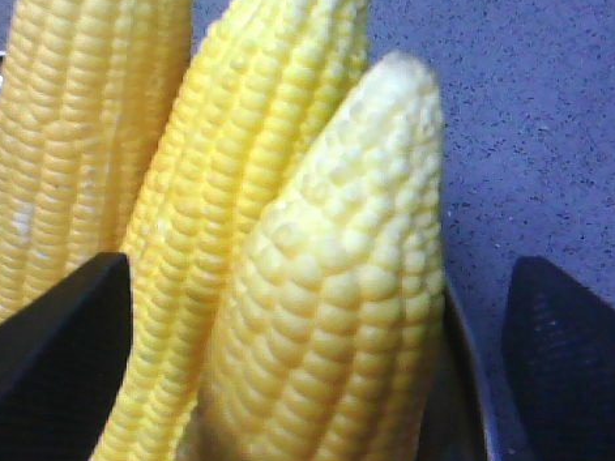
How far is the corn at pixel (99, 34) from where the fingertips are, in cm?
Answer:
Around 7.9 cm, I'd say.
